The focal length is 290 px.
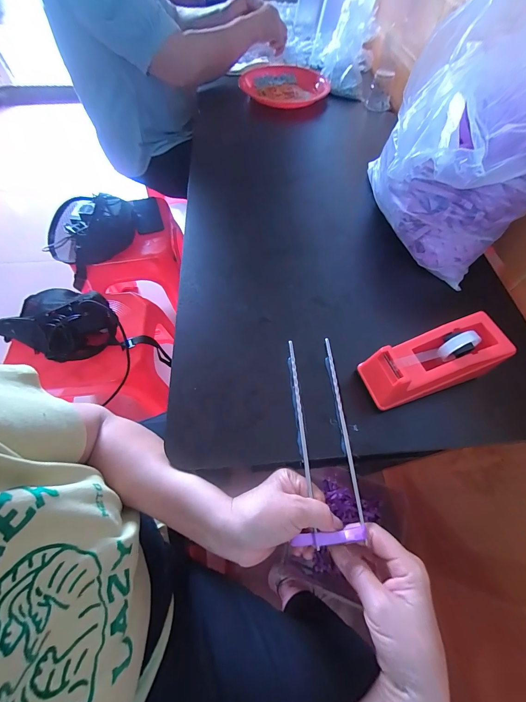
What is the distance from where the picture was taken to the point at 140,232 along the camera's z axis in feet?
2.937

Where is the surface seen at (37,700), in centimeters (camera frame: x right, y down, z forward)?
(-13.3, 20.6, 18.3)

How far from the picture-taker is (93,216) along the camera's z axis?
84.4 centimetres

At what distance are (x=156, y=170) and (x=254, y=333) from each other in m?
0.933

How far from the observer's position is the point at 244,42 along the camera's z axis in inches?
32.42

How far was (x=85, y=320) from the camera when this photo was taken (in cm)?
65.7

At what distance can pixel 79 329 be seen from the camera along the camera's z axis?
672mm

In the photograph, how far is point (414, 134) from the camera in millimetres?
316

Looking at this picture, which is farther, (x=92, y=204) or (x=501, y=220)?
(x=92, y=204)

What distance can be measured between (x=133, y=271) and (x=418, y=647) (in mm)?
957

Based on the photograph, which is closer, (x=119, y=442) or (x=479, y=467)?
(x=119, y=442)

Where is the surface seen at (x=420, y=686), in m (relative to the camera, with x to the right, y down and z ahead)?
(0.118, 0.250, 0.223)

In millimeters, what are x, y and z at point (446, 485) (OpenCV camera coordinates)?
(413, 300, 650)

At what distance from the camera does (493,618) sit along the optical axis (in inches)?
21.97

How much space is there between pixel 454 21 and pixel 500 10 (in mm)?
77

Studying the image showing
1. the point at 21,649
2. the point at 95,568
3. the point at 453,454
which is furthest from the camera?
the point at 453,454

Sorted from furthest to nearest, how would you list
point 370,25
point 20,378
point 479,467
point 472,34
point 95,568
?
point 370,25 → point 479,467 → point 472,34 → point 20,378 → point 95,568

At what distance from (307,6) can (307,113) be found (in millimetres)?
608

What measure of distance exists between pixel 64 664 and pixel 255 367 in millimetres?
277

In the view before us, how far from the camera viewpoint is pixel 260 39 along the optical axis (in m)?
0.830

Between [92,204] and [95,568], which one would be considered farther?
[92,204]

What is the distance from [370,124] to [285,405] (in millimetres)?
788

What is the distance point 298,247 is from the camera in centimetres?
49.1
